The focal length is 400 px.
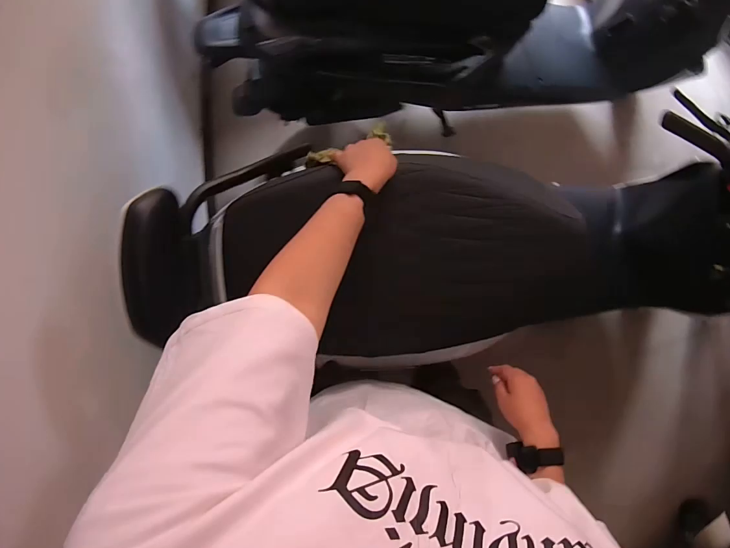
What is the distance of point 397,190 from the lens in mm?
647

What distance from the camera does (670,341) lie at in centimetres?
135.5

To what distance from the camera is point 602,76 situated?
1.16 metres

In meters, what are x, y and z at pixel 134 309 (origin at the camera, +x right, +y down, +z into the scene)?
(-0.261, 0.036, 0.395)

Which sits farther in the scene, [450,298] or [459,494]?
[450,298]

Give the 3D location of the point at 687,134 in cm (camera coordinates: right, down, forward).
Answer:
(50.5, -23.4, 45.3)

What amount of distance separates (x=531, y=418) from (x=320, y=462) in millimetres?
358

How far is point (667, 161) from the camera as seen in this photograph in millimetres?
1340

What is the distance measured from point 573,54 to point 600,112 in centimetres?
43.4

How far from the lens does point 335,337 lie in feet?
2.28

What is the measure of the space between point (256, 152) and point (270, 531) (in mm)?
1535

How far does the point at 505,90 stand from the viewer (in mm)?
1012

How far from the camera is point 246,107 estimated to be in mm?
1137

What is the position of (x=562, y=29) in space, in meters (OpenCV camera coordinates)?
(0.634, -0.834, 1.036)

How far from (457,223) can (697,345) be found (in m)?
1.59

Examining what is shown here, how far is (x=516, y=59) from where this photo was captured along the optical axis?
38.45 inches

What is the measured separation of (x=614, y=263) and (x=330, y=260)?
0.98 meters

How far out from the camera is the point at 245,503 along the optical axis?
0.16 metres

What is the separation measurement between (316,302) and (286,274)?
4.0cm
